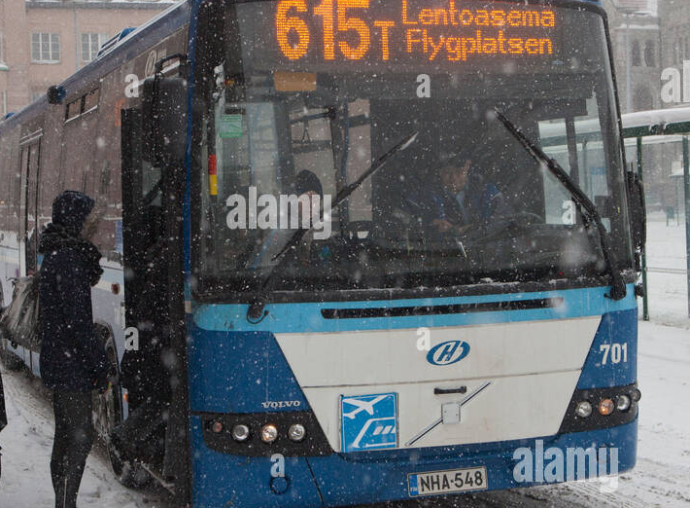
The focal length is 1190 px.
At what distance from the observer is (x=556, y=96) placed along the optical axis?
22.4 feet

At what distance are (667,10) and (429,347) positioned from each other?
77941mm

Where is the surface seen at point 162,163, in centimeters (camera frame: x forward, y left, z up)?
(648, 100, 49)

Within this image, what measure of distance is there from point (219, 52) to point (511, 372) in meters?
2.33

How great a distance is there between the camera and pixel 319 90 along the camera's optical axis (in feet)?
20.5

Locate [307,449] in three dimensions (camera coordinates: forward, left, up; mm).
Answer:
(6182, 195, -1013)

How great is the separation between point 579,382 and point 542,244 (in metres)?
0.81

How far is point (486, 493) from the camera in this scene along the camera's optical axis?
7941mm

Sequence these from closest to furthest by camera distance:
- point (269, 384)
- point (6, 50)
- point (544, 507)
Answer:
1. point (269, 384)
2. point (544, 507)
3. point (6, 50)

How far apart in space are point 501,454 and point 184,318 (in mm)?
1890

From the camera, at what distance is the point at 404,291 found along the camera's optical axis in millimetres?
6229

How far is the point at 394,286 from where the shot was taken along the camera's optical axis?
6.22 meters

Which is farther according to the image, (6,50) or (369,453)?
(6,50)

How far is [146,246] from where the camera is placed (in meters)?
6.74

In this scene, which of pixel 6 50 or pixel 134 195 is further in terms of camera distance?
pixel 6 50

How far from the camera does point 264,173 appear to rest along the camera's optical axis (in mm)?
6141

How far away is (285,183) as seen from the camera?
20.1 ft

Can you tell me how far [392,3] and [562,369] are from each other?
2.21 m

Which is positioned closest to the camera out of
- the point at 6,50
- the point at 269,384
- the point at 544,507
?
the point at 269,384

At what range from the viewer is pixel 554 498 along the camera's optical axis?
25.3 feet

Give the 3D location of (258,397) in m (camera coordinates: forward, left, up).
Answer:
(6.12, 0.44, -0.74)

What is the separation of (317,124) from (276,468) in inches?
70.5
